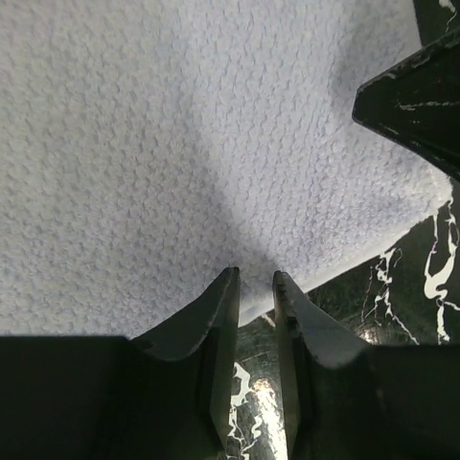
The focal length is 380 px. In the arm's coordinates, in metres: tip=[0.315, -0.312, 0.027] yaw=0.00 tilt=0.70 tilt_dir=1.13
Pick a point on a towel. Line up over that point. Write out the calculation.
Towel: at (148, 146)
Going straight down, the gripper lands at: (249, 274)
Gap right in the picture ≈ -0.038 m
Gap up in the picture ≈ 0.053 m
Picture right, in the arm's axes = (cos(yaw), sin(yaw)) = (cos(0.00), sin(0.00)) = (1.000, 0.000)
Picture up, in the arm's axes = (-sin(yaw), cos(yaw)) = (0.000, 1.000)
Move = gap right × picture right + gap up × picture up = -0.038 × (1.000, 0.000) + 0.053 × (0.000, 1.000) = (-0.038, 0.053) m
New position = tip + move = (0.315, -0.312) + (-0.038, 0.053) = (0.277, -0.259) m
Distance to move = √((-0.038)² + 0.053²) = 0.065 m
Lined up before moving (within 0.02 m)? 0.065 ≥ 0.02, so no
